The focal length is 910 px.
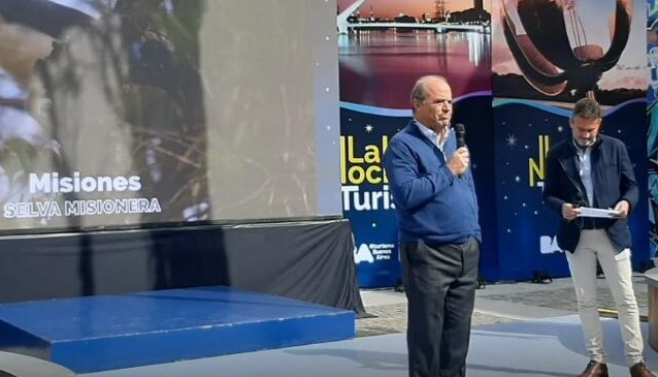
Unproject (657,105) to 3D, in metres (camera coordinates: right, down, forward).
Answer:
(4.70, -1.19, 13.41)

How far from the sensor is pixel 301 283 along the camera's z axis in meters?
7.82

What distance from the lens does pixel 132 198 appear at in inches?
280

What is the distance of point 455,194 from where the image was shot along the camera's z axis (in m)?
3.72

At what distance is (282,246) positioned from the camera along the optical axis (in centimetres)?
772

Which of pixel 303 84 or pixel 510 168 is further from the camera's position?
pixel 510 168

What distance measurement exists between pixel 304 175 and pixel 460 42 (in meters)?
3.42

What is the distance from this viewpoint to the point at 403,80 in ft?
33.7

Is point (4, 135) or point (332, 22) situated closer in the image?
point (4, 135)

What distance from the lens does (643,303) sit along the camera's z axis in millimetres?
8637

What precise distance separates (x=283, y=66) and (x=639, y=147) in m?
5.94

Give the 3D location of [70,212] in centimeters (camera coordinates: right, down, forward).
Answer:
(-196, 18, 682)

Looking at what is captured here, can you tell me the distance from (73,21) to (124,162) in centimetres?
116

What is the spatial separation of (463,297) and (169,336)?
2132mm

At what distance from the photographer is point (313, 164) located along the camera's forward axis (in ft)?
26.4

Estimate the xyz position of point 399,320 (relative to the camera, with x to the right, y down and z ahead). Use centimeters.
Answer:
(60, 112, 786)

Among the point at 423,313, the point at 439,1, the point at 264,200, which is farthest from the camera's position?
the point at 439,1

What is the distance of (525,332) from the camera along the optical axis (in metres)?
6.29

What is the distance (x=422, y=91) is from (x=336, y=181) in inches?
177

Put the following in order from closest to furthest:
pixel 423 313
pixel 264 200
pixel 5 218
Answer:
pixel 423 313 < pixel 5 218 < pixel 264 200

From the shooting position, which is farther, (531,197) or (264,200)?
(531,197)

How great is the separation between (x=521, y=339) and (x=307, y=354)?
1451mm

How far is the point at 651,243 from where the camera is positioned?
1345 centimetres
